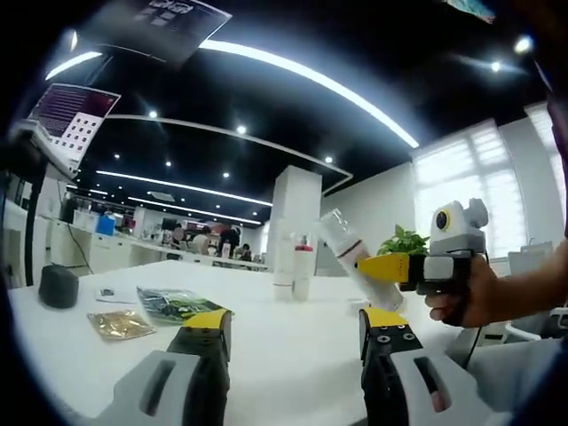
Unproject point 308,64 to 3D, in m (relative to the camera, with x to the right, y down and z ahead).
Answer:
(0.179, -1.685, 1.448)

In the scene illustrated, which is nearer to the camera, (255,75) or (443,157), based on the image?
(255,75)

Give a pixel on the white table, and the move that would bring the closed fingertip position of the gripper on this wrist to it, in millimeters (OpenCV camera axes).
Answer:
(293,345), offset (4, 72, 36)

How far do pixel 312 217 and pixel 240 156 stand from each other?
1.77m

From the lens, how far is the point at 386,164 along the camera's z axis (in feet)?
9.84

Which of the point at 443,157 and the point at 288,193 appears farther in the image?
the point at 288,193

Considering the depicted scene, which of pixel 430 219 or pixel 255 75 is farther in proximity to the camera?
pixel 430 219

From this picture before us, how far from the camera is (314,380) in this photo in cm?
9.9

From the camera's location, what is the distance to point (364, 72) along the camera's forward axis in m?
1.42

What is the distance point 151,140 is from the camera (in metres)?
2.70

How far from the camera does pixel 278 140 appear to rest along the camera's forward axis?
285.0cm

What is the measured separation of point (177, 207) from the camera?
16.157 ft

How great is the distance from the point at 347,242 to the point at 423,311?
291 millimetres

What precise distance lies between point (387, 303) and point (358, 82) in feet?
7.50

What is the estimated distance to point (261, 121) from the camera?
2.44m

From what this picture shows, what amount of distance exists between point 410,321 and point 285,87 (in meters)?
2.43

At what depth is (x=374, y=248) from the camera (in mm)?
2865

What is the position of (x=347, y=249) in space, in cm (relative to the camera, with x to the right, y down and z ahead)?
(5.2, 2.4, 16.7)

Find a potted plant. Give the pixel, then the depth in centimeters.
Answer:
[403, 241], 102.1 centimeters
